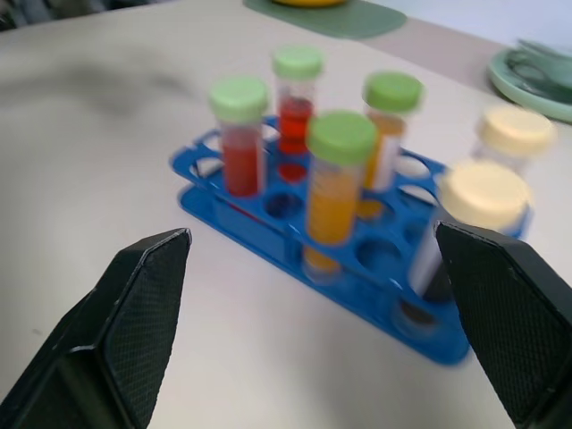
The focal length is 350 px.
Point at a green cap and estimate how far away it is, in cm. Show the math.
Location: (342, 138)
Edge pixels: (308, 138), (376, 138)
Size in pixels = 376 - 308 = 68 px
True size ≈ 3.3 cm
Distance from the camera = focal length × true size / size in pixels = 350 × 3.3 / 68 = 17.0 cm
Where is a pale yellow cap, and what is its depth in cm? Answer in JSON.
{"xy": [485, 196], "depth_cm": 13.9}
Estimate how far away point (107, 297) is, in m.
0.063
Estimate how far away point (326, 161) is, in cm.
17.7
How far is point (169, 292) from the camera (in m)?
0.082
